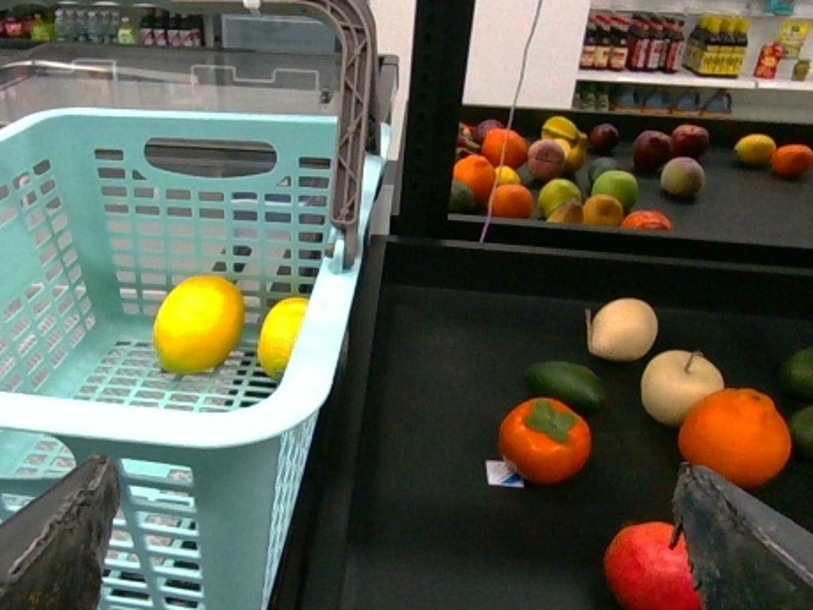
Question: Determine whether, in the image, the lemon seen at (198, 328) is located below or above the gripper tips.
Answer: Above

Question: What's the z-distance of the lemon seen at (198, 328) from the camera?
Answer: Approx. 52.6 centimeters

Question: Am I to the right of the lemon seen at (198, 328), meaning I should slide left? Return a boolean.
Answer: True

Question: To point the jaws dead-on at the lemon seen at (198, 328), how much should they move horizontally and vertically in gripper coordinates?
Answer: 10.8 centimeters left, 19.0 centimeters down

